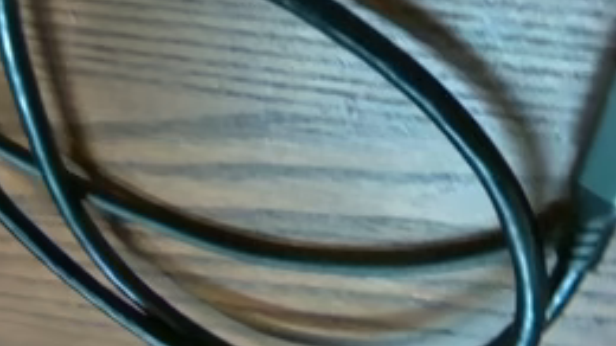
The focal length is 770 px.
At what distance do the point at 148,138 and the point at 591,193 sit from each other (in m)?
0.079

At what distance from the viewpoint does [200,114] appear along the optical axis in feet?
0.456

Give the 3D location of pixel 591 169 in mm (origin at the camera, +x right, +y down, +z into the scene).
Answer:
(41, -1, 115)

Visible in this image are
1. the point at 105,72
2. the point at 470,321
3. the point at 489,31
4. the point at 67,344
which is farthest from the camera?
the point at 67,344

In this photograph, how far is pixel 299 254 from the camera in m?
0.158

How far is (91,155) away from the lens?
155 millimetres

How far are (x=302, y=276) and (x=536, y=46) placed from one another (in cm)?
7.4

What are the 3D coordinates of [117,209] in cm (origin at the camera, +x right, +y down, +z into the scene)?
(-4.0, 0.8, 15.9)

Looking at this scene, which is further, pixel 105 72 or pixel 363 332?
pixel 363 332

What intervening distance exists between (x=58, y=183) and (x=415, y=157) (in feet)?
0.228

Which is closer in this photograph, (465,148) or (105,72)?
(465,148)

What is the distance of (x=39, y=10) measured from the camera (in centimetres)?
13.1

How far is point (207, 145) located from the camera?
14.4cm

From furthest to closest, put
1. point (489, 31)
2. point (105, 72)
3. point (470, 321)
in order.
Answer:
point (470, 321) → point (105, 72) → point (489, 31)

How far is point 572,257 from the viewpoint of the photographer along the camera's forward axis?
0.415 ft

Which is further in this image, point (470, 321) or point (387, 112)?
point (470, 321)

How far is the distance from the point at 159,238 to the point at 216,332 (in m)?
0.033

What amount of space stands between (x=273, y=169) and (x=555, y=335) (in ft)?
0.211

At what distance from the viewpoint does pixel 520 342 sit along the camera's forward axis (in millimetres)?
134

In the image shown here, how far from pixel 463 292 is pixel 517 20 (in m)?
0.063

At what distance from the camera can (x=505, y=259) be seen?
144 millimetres

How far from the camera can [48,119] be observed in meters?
0.150

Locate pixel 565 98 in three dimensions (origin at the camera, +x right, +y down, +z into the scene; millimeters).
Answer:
(38, -11, 118)
